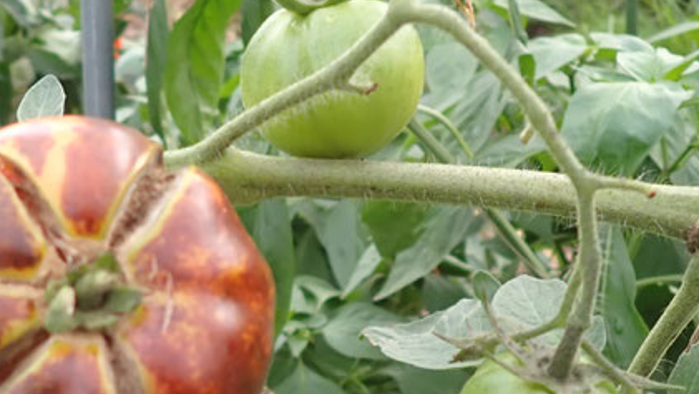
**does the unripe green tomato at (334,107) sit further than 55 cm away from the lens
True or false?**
False.

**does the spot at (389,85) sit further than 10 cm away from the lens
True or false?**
True.

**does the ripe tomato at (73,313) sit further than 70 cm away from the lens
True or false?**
False.

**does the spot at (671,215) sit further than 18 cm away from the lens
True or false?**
True.

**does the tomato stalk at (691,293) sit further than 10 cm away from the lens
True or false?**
True.

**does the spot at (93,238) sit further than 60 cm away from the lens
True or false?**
False.

